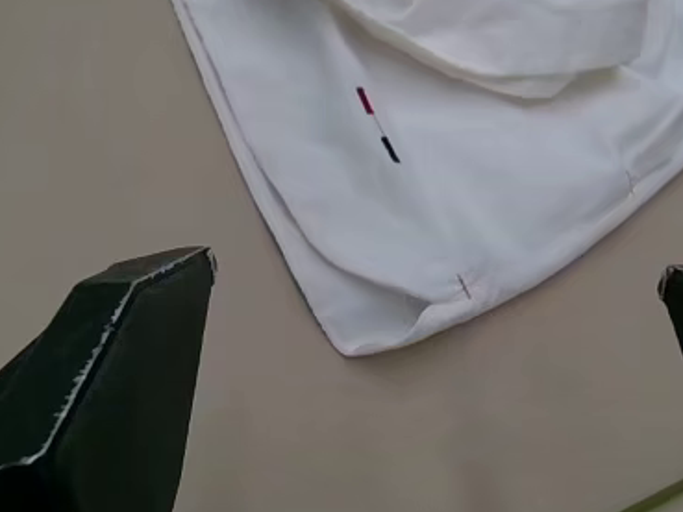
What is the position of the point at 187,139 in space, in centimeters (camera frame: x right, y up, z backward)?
(-6.2, 4.7, -29.9)

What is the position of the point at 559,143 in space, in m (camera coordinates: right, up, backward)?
(0.096, 0.050, -0.315)

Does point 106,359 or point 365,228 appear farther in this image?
point 365,228

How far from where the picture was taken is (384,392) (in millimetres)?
256

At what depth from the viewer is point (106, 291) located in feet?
0.249

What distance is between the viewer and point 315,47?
31.3 centimetres

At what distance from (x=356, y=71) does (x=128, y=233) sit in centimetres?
11.8

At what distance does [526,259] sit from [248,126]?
0.123 m

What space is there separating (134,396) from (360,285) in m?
0.201

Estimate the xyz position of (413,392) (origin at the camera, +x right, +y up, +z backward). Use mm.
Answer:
(26, -48, -259)

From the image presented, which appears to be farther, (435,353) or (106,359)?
(435,353)

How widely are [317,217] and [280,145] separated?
0.117ft

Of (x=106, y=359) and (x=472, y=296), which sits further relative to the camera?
(x=472, y=296)

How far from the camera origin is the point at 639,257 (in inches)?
12.31

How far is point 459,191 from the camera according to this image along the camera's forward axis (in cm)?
29.6

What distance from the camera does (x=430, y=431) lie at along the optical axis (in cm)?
25.2

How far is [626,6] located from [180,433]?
0.319 meters

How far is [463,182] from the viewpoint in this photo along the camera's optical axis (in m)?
0.299

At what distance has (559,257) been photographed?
11.47 inches

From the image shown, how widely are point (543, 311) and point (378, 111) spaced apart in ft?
0.349

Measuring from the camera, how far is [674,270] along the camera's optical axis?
9.8 centimetres
